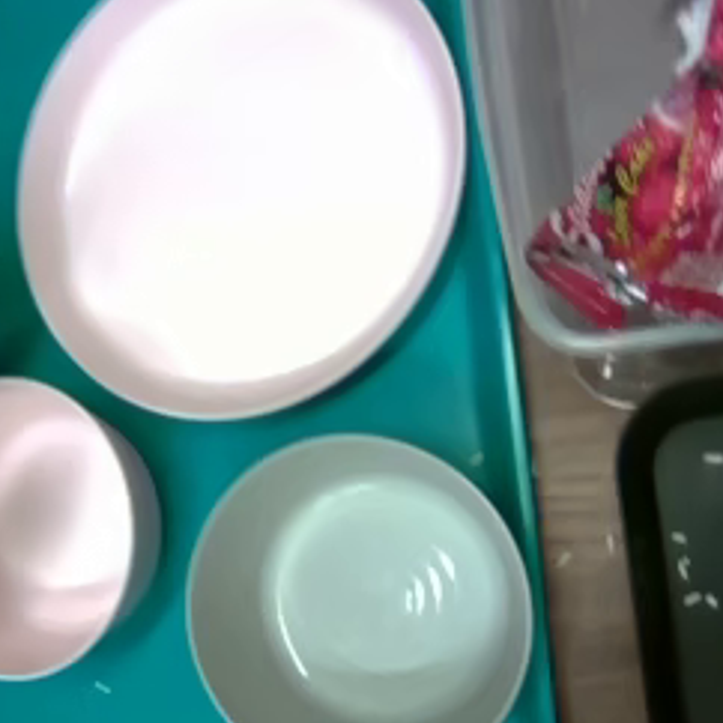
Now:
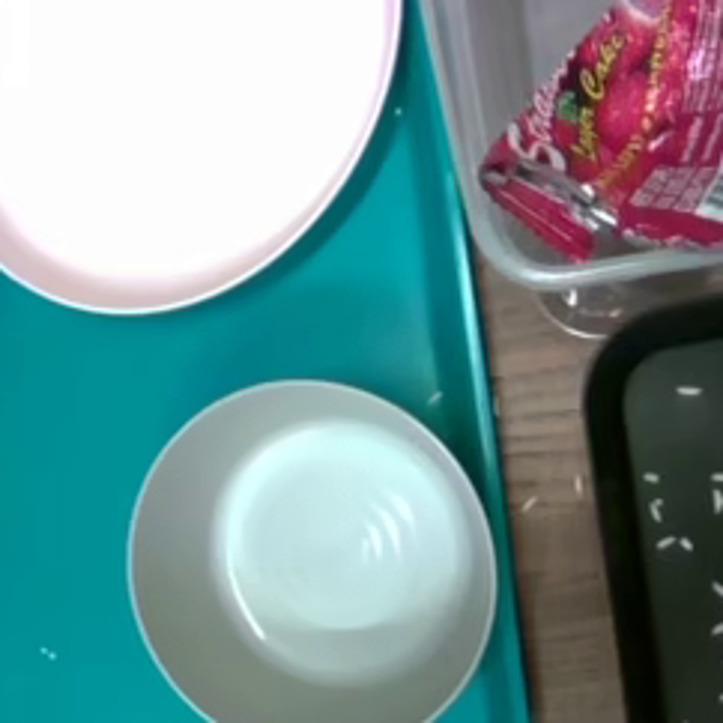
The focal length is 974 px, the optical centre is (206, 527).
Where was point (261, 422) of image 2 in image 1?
[314, 475]
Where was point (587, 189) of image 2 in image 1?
[620, 268]
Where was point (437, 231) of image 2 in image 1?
[483, 307]
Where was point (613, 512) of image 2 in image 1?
[643, 569]
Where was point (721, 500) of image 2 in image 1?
out of view
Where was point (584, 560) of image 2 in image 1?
[614, 613]
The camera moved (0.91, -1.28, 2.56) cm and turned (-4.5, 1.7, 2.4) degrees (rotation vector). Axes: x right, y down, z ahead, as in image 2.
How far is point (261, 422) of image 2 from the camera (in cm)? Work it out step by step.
Match in image 1: (314, 475)
Lens distortion: small
With the camera's turn undone = (314, 475) rotated by (4.5, -1.7, -2.4) degrees = (282, 394)
Disparity in y = 394 − 422 = -28 px
Pixels from centre = 394 − 527 = -133 px
Depth = (focal length × move down − pixels from centre × move ahead) ÷ disparity = (974 × (-1.28) − (-133) × 2.56) ÷ (-28) = (-1246.72 − (-340.48)) ÷ (-28) = -906.24 ÷ (-28) = 32.4 cm
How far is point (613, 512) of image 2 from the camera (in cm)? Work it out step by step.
Match in image 1: (643, 569)
Lens distortion: small
With the camera's turn undone = (643, 569) rotated by (4.5, -1.7, -2.4) degrees = (609, 475)
Disparity in y = 475 − 512 = -37 px
Pixels from centre = 475 − 527 = -52 px
Depth = (focal length × move down − pixels from centre × move ahead) ÷ disparity = (974 × (-1.28) − (-52) × 2.56) ÷ (-37) = (-1246.72 − (-133.12)) ÷ (-37) = -1113.6 ÷ (-37) = 30.1 cm
